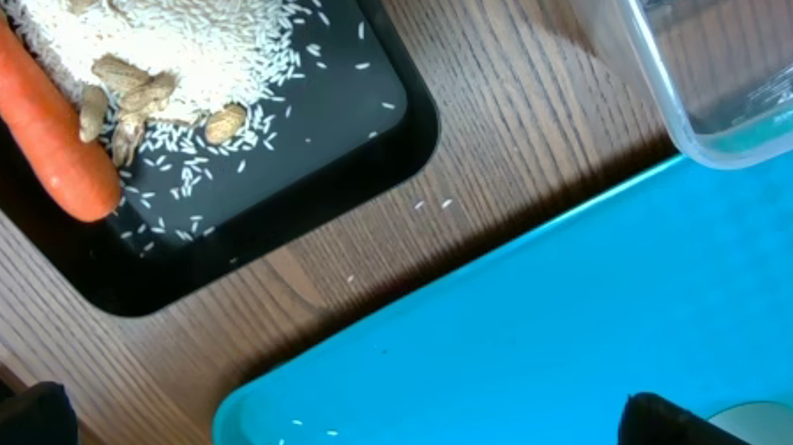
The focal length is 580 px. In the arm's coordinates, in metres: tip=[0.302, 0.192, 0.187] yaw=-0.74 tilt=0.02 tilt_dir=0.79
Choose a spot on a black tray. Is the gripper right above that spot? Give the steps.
Black tray: at (352, 145)
Spot straight below the gripper: (347, 108)
Gap right in the picture ≈ 0.003 m
Gap up in the picture ≈ -0.019 m
Picture right, in the arm's axes = (cos(yaw), sin(yaw)) = (cos(-0.74), sin(-0.74)) = (0.738, -0.674)
Picture up, in the arm's axes = (-sin(yaw), cos(yaw)) = (0.674, 0.738)
Move = gap right * picture right + gap up * picture up = 0.003 * (0.738, -0.674) + (-0.019) * (0.674, 0.738) = (-0.011, -0.016) m
New position = tip + move = (0.302, 0.192) + (-0.011, -0.016) = (0.291, 0.176) m
Length of the move = sqrt((-0.011)^2 + (-0.016)^2) = 0.019 m
Lined up (within 0.02 m)? 0.019 < 0.02, so yes
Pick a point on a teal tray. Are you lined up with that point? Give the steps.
Teal tray: at (709, 290)
Spot straight below the gripper: (347, 108)
Gap right in the picture ≈ 0.199 m
Gap up in the picture ≈ -0.099 m
Picture right, in the arm's axes = (cos(yaw), sin(yaw)) = (cos(-0.74), sin(-0.74)) = (0.738, -0.674)
Picture up, in the arm's axes = (-sin(yaw), cos(yaw)) = (0.674, 0.738)
Move = gap right * picture right + gap up * picture up = 0.199 * (0.738, -0.674) + (-0.099) * (0.674, 0.738) = (0.080, -0.207) m
New position = tip + move = (0.302, 0.192) + (0.080, -0.207) = (0.382, -0.015) m
Length of the move = sqrt(0.080^2 + (-0.207)^2) = 0.222 m
Lined up (within 0.02 m)? 0.222 >= 0.02, so no
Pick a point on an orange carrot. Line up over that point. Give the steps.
Orange carrot: at (73, 166)
Spot straight below the gripper: (347, 108)
Gap right in the picture ≈ -0.122 m
Gap up in the picture ≈ -0.022 m
Picture right, in the arm's axes = (cos(yaw), sin(yaw)) = (cos(-0.74), sin(-0.74)) = (0.738, -0.674)
Picture up, in the arm's axes = (-sin(yaw), cos(yaw)) = (0.674, 0.738)
Move = gap right * picture right + gap up * picture up = -0.122 * (0.738, -0.674) + (-0.022) * (0.674, 0.738) = (-0.105, 0.066) m
New position = tip + move = (0.302, 0.192) + (-0.105, 0.066) = (0.197, 0.258) m
Length of the move = sqrt((-0.105)^2 + 0.066^2) = 0.124 m
Lined up to begin with (within 0.02 m)? 0.124 >= 0.02, so no
